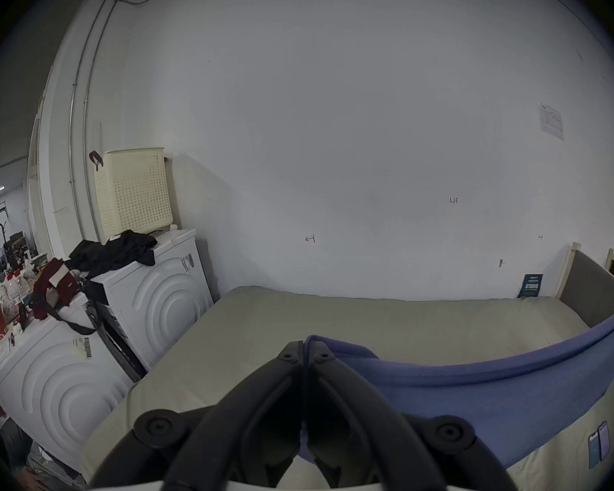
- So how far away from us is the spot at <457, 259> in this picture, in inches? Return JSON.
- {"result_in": 31.2}
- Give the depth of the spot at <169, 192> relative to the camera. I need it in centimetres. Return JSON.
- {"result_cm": 109.3}
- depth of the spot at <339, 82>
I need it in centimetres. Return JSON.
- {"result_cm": 68.9}
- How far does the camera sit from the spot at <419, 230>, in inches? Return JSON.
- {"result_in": 31.9}
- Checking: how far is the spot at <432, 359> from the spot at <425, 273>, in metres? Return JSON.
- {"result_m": 0.428}
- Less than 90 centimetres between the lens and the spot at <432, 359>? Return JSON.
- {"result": true}
